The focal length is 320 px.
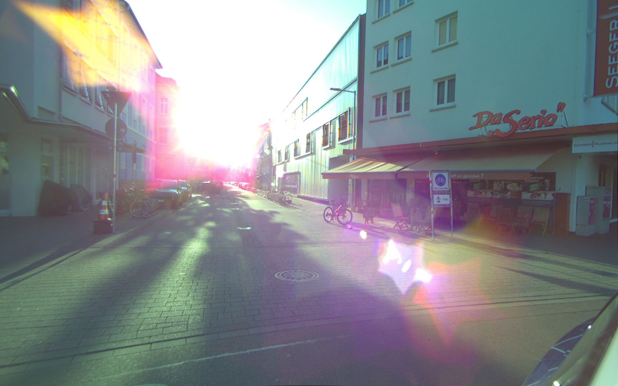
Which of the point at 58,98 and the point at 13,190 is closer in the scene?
the point at 13,190

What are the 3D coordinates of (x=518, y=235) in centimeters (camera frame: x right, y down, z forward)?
(717, 148, 1073)

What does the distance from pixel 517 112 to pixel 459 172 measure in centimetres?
413

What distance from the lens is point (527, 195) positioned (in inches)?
476

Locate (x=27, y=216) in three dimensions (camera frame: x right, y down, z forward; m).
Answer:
(-9.68, 0.90, 11.16)

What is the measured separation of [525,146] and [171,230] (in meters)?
13.1

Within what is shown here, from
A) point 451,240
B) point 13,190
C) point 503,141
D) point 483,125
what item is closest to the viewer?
point 451,240

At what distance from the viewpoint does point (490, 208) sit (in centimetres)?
1322

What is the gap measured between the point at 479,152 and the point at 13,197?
17404 mm

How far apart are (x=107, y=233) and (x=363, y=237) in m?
7.45

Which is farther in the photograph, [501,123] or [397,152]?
[397,152]

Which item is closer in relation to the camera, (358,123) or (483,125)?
(483,125)

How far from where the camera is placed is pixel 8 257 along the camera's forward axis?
607cm

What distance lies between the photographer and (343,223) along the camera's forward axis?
13678mm

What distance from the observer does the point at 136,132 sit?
80.8 feet

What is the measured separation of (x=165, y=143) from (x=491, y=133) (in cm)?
3643

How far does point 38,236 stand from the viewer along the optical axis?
316 inches

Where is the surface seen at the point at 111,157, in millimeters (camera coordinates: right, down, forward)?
(-11736, -1843, 19362)

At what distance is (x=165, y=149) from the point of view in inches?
1539

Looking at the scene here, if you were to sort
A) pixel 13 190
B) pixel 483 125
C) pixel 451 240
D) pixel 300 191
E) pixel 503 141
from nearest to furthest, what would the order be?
1. pixel 451 240
2. pixel 13 190
3. pixel 503 141
4. pixel 483 125
5. pixel 300 191

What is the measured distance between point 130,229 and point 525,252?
11192 mm

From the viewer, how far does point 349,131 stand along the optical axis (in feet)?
69.3

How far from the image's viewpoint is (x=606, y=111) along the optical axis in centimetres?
1334
